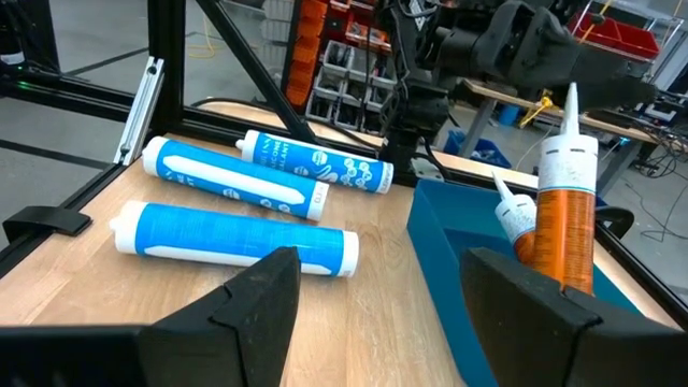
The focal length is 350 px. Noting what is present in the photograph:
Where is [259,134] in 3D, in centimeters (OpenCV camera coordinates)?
(-11.8, -8.2, 48.2)

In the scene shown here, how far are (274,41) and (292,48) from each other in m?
0.183

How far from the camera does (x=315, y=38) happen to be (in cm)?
209.5

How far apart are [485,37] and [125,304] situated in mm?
369

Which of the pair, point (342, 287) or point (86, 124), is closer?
point (342, 287)

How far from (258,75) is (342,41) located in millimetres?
1698

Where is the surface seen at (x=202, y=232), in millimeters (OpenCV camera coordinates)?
(-125, 34, 306)

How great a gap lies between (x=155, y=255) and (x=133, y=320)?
0.059m

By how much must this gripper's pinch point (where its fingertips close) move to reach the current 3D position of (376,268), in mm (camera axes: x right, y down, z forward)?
(25, 64, 279)

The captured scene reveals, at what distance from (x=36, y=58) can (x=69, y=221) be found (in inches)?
14.43

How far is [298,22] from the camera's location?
211.7 centimetres

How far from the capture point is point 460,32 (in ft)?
1.305

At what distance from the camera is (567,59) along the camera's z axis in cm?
27.9

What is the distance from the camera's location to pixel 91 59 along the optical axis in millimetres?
2558

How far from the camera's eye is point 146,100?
1.470 feet

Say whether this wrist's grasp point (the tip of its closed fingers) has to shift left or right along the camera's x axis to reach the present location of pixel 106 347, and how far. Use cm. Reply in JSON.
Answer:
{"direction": "left", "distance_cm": 3.5}

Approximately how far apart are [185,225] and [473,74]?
0.337 meters

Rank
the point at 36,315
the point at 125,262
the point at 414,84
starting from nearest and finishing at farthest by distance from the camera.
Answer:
the point at 36,315 < the point at 125,262 < the point at 414,84

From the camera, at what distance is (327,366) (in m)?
0.277

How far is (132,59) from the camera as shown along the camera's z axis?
2.800 metres

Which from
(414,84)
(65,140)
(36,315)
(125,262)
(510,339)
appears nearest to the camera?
(510,339)

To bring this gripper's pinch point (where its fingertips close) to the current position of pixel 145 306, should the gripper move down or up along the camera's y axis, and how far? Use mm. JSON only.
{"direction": "down", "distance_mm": 72}

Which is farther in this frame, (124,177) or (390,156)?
(390,156)

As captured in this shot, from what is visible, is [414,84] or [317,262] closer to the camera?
[317,262]

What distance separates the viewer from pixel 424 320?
341 mm

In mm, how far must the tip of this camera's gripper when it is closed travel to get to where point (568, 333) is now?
57

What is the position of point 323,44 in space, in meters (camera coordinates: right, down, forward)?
(-0.133, -0.902, 2.102)
